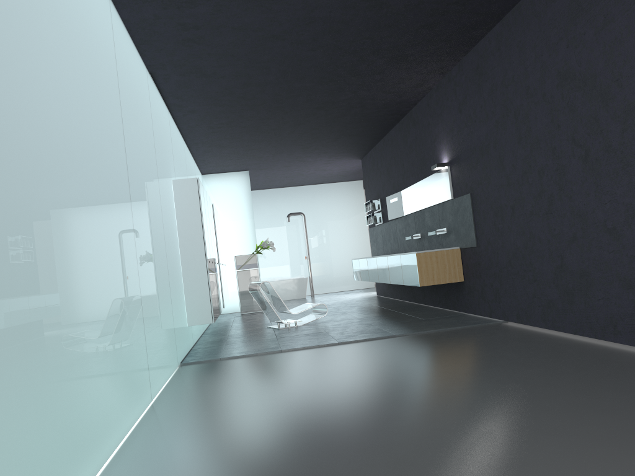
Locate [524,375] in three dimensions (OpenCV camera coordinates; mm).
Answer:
(1686, 1027, 4482)

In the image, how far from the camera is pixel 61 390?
9.23 ft

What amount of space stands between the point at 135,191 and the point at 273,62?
9.75 feet

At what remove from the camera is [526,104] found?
20.9 feet

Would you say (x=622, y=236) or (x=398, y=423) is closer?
(x=398, y=423)

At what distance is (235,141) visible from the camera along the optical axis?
11.5 m

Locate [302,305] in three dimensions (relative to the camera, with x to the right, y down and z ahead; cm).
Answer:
(-27, 105, 1036)

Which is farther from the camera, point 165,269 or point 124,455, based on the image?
point 165,269

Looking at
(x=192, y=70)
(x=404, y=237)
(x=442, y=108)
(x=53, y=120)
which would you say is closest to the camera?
(x=53, y=120)

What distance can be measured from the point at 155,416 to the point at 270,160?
32.8 feet

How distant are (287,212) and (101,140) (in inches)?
575

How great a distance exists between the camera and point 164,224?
699 centimetres

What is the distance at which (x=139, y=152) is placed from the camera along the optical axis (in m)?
5.82

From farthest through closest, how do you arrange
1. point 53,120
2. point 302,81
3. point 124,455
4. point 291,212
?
point 291,212
point 302,81
point 124,455
point 53,120

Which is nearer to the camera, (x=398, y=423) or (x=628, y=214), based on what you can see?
(x=398, y=423)

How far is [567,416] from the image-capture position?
337cm

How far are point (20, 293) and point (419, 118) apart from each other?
28.5 ft

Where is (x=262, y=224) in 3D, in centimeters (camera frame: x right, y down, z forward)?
(-187, -86, 1870)

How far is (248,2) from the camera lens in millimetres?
5566

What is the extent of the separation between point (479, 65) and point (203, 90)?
155 inches

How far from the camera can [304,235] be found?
18.1m

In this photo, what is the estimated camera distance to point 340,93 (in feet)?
29.4

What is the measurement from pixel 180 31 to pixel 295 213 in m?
12.1
